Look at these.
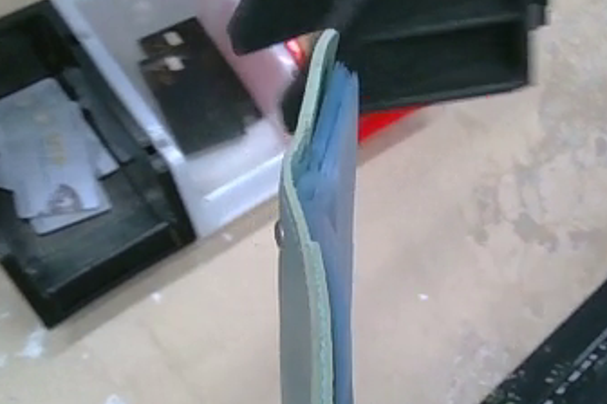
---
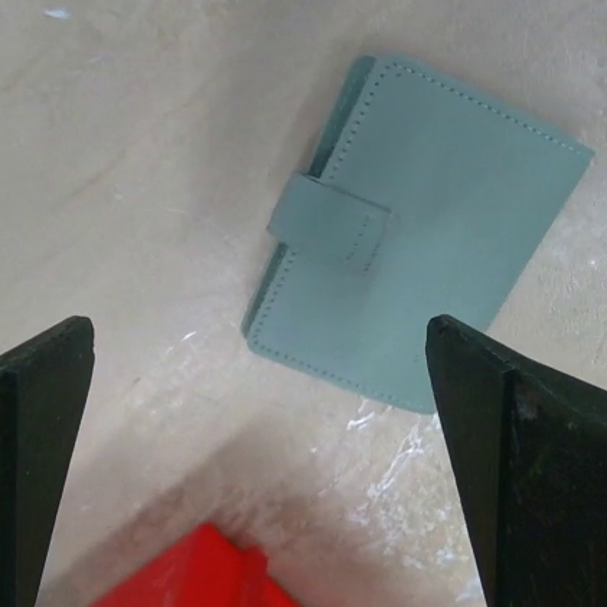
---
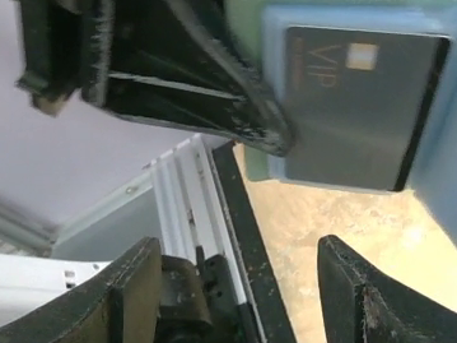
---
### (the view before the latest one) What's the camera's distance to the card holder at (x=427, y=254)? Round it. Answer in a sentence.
The z-distance from the camera to the card holder at (x=427, y=254) is 18cm.

